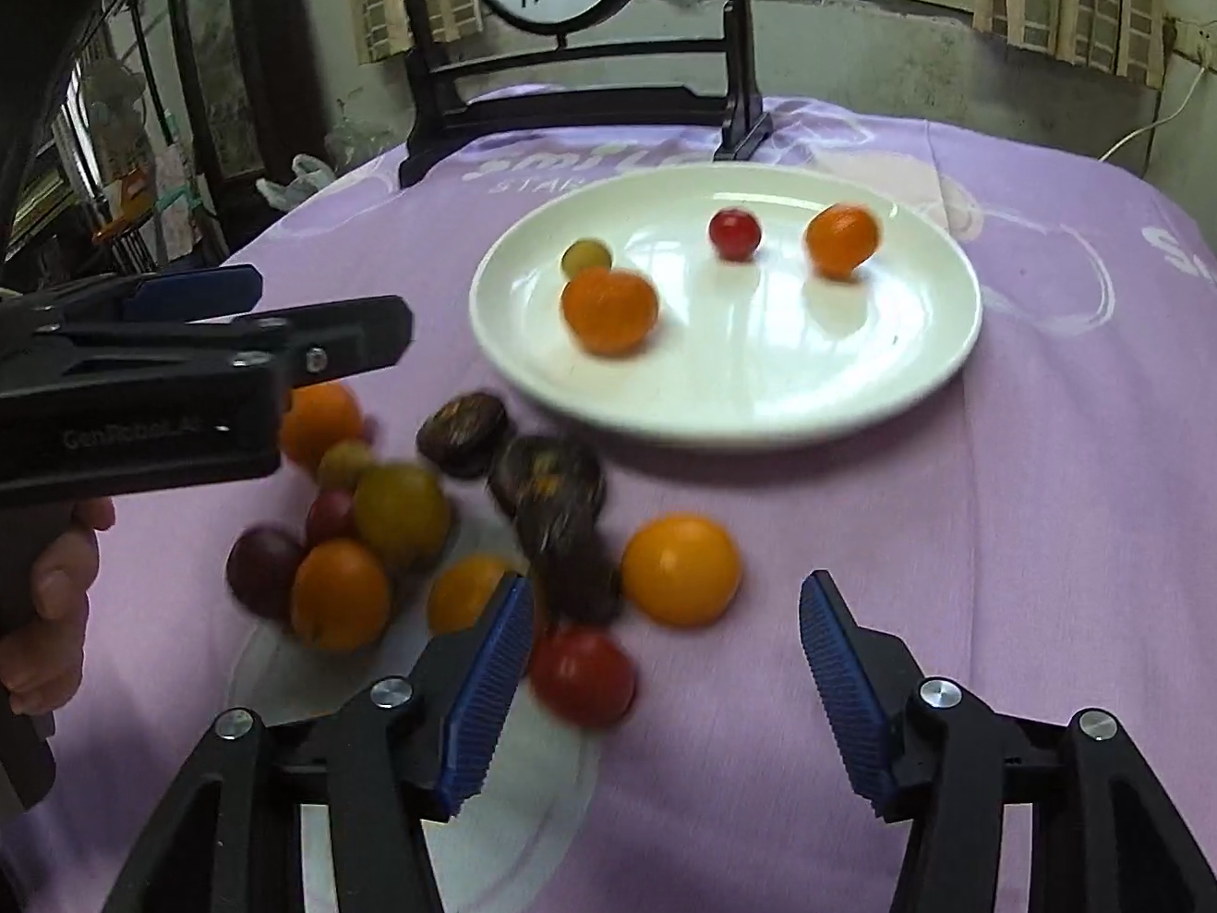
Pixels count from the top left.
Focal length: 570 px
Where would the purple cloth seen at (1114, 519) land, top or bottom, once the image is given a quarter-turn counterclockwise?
Top

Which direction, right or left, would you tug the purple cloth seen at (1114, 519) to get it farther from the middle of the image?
Right

